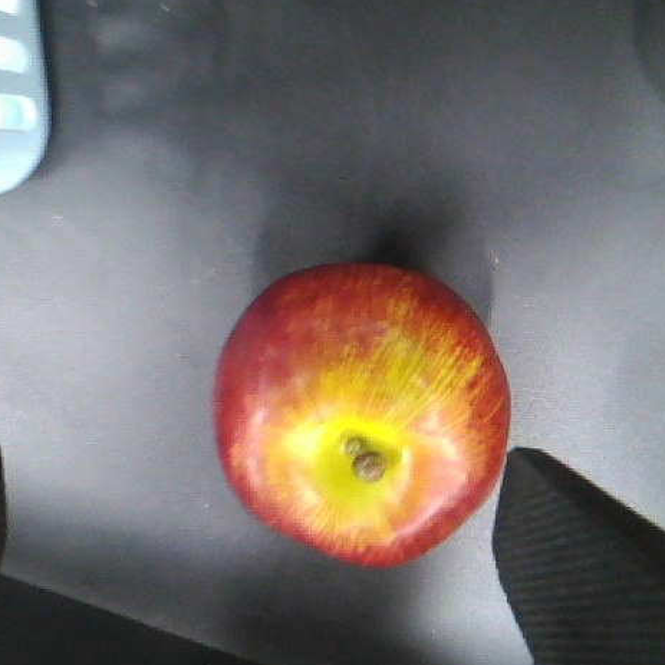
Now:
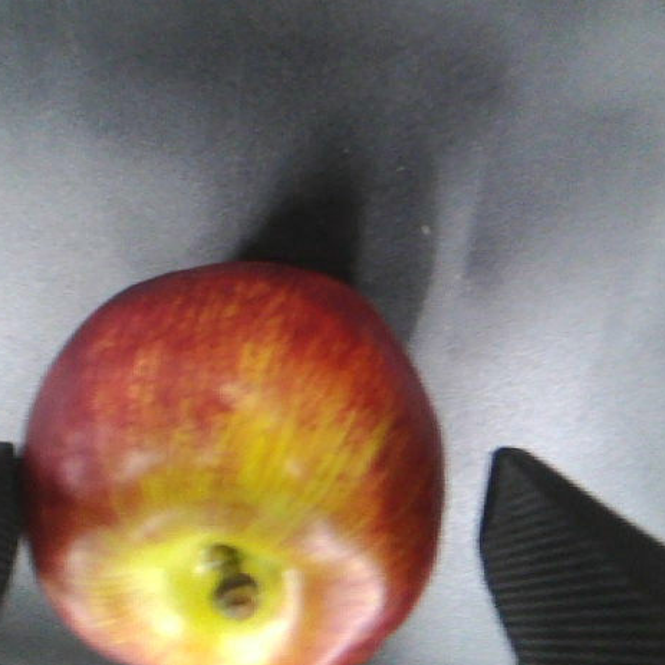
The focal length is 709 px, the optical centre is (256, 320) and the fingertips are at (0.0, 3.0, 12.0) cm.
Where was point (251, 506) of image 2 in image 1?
[391, 397]
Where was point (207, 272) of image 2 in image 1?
[354, 261]
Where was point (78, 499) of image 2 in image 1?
[273, 388]
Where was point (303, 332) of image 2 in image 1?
[427, 296]
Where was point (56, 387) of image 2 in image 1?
[253, 323]
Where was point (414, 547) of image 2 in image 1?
[491, 446]
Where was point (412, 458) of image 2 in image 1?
[494, 387]
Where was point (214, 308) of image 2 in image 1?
[366, 279]
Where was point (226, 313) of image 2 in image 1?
[375, 282]
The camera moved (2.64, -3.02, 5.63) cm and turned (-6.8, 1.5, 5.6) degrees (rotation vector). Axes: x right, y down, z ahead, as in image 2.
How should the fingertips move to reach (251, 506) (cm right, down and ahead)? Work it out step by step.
Same point in image 1: (391, 397)
Lens distortion: small
With the camera's turn undone = (391, 397) rotated by (6.8, -1.5, -5.6) degrees = (374, 300)
Shift in y = 300 - 506 = -206 px
Pixels from centre = 300 - 320 = -20 px
Depth = (focal length * move down - pixels from centre * move ahead) / shift = (709 * (-3.02) - (-20) * 5.63) / (-206) = (-2141.18 - (-112.6)) / (-206) = -2028.58 / (-206) = 9.8 cm
Right of the camera = (x - centre x) * depth / focal length = (251 - 256) * 9.8 / 709 = -0.1 cm
Down from the camera = (y - centre y) * depth / focal length = (506 - 320) * 9.8 / 709 = 2.6 cm
From the fingertips = (right, down, depth) - fingertips = (-0.1, 2.6, 9.8) - (0.0, 3.0, 12.0) = (-0.1, -0.4, -2.2) cm
Is that point where the fingertips would close? maybe
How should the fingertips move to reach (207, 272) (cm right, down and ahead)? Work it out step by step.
Same point in image 1: (354, 261)
Lens distortion: small
With the camera's turn undone = (354, 261) rotated by (6.8, -1.5, -5.6) degrees = (326, 167)
Shift in x = 326 - 207 = 119 px
Pixels from centre = 326 - 256 = 70 px
Depth = (focal length * move right - pixels from centre * move ahead) / shift = (709 * 2.64 - 70 * 5.63) / 119 = (1871.76 - 394.1) / 119 = 1477.66 / 119 = 12.4 cm
Right of the camera = (x - centre x) * depth / focal length = (207 - 256) * 12.4 / 709 = -0.9 cm
Down from the camera = (y - centre y) * depth / focal length = (272 - 320) * 12.4 / 709 = -0.8 cm
From the fingertips = (right, down, depth) - fingertips = (-0.9, -0.8, 12.4) - (0.0, 3.0, 12.0) = (-0.9, -3.8, 0.4) cm
Is that point where the fingertips would close? no
